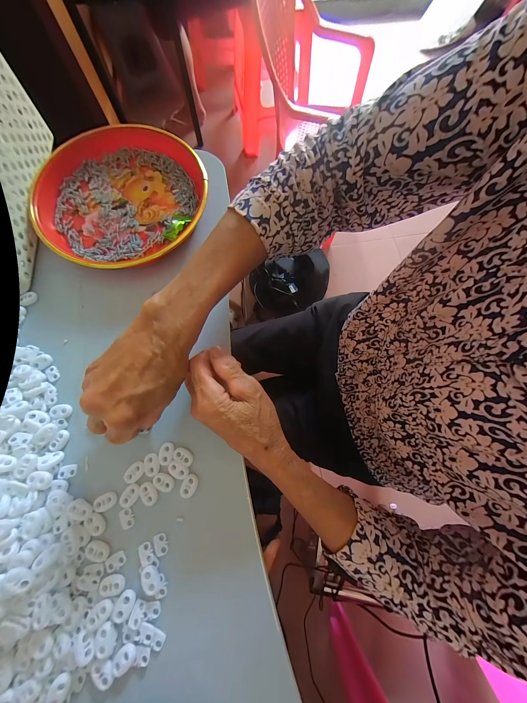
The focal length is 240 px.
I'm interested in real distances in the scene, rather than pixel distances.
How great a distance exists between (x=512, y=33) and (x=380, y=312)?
217 mm

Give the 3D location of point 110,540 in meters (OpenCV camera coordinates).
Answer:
(-0.148, 0.183, 0.232)

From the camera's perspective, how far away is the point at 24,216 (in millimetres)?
297

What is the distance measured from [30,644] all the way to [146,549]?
0.104m

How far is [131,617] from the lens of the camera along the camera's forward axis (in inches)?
8.33

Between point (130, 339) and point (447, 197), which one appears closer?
point (130, 339)

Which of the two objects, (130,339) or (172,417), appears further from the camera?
(172,417)

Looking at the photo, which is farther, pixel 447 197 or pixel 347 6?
pixel 347 6

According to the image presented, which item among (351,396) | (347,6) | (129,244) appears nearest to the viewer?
(129,244)

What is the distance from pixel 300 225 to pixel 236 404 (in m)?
0.178

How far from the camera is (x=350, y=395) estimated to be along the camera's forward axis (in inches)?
15.11

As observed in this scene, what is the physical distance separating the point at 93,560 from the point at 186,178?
1.521ft

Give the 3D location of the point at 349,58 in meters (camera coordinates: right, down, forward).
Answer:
(0.313, -1.067, 0.870)

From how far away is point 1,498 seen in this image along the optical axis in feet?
0.718

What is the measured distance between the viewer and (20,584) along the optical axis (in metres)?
0.195

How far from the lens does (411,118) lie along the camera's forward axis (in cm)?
16.6

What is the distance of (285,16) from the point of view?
780 mm

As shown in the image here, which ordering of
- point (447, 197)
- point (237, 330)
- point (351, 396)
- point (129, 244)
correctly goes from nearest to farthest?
point (447, 197)
point (129, 244)
point (351, 396)
point (237, 330)

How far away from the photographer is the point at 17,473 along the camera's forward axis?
23.0 cm

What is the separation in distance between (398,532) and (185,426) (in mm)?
246

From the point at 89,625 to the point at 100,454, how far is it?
137mm

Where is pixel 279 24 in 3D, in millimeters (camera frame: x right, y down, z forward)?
(52, -1063, 776)

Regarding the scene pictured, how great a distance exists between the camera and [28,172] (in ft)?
1.015
